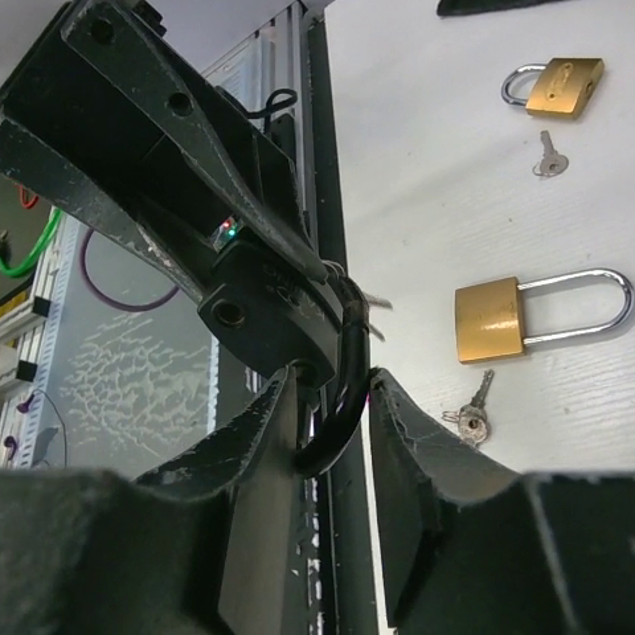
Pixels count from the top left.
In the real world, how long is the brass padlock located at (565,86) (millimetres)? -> 74 mm
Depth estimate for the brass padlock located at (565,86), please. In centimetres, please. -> 38.4 cm
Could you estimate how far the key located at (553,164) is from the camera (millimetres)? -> 386 mm
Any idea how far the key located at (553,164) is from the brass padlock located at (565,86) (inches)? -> 2.3 in
